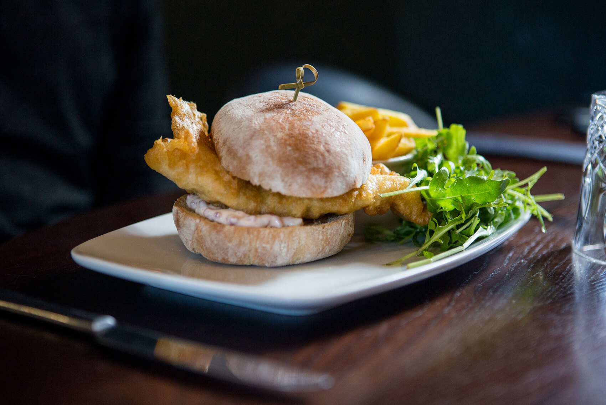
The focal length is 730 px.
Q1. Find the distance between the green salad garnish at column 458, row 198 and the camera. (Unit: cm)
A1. approximately 49.9 cm

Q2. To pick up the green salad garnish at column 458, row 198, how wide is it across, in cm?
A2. approximately 9.6 cm

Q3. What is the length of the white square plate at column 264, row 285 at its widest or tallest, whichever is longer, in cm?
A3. approximately 26.9 cm

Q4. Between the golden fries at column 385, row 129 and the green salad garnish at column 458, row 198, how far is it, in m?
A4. approximately 0.087 m

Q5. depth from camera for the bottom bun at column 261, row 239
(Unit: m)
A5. approximately 0.452 m

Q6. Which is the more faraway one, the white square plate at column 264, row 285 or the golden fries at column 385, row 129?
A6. the golden fries

